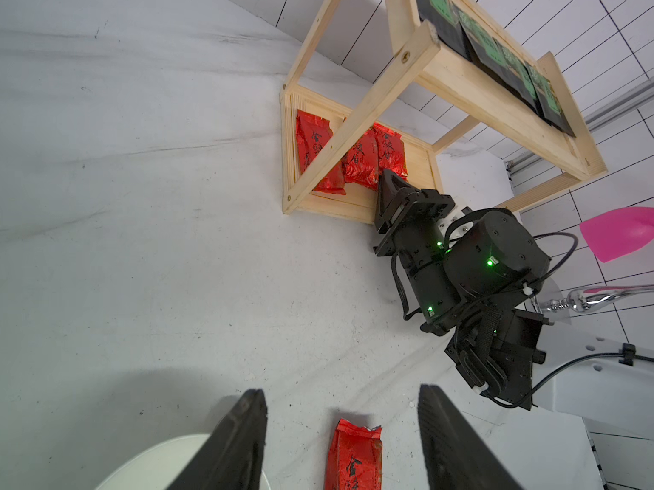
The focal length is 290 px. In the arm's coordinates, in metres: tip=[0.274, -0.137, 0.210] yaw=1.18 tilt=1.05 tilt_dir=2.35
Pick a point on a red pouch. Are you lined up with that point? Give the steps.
Red pouch: pixel (356, 448)
Where the gripper would land, going straight down: (203, 391)
Gap right in the picture ~ 0.142 m
Gap up in the picture ~ -0.046 m
Picture right, in the arm's axes = (cos(yaw), sin(yaw)) = (cos(1.18), sin(1.18)) = (0.381, 0.925)
Picture up, in the arm's axes = (-sin(yaw), cos(yaw)) = (-0.925, 0.381)
Move = gap right * picture right + gap up * picture up = 0.142 * (0.381, 0.925) + (-0.046) * (-0.925, 0.381) = (0.097, 0.114) m
Goal = tip + move = (0.274, -0.137) + (0.097, 0.114) = (0.371, -0.023) m
Distance to move = sqrt(0.097**2 + 0.114**2) = 0.150 m
Lined up (within 0.02 m)? 0.150 >= 0.02, so no
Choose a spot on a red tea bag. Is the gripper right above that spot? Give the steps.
Red tea bag: pixel (390, 144)
Where the gripper would land, going straight down: (203, 391)
Gap right in the picture ~ 0.201 m
Gap up in the picture ~ 0.314 m
Picture right, in the arm's axes = (cos(yaw), sin(yaw)) = (cos(1.18), sin(1.18)) = (0.381, 0.925)
Picture up, in the arm's axes = (-sin(yaw), cos(yaw)) = (-0.925, 0.381)
Move = gap right * picture right + gap up * picture up = 0.201 * (0.381, 0.925) + 0.314 * (-0.925, 0.381) = (-0.214, 0.306) m
Goal = tip + move = (0.274, -0.137) + (-0.214, 0.306) = (0.060, 0.169) m
Distance to move = sqrt((-0.214)**2 + 0.306**2) = 0.373 m
Lined up (within 0.02 m)? 0.373 >= 0.02, so no
